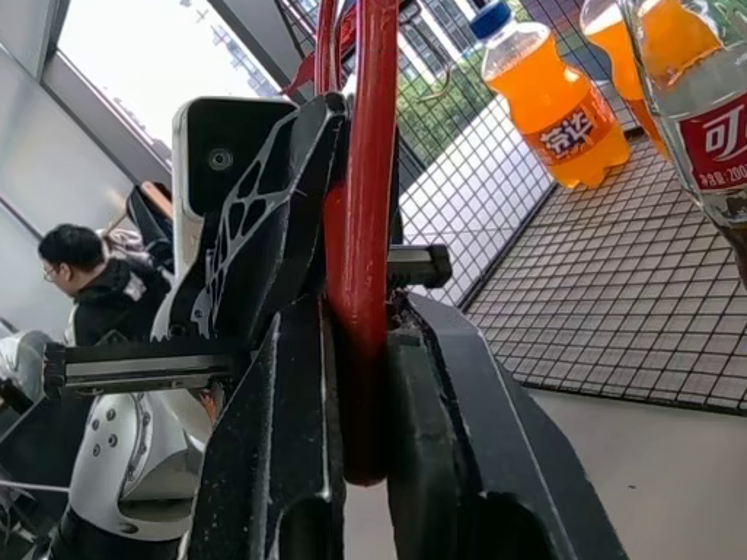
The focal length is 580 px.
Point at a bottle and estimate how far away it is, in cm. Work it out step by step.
Location: (562, 117)
Edge pixels: (480, 12), (605, 171)
Apparent size = √((605 − 480)² + (171 − 12)²) = 202 px
Physical size ≈ 15.0 cm
Distance = focal length × physical size / apparent size = 580 × 15.0 / 202 = 43.1 cm
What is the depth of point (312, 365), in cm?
7.2
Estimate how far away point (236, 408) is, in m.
0.070
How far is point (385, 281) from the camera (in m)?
0.082
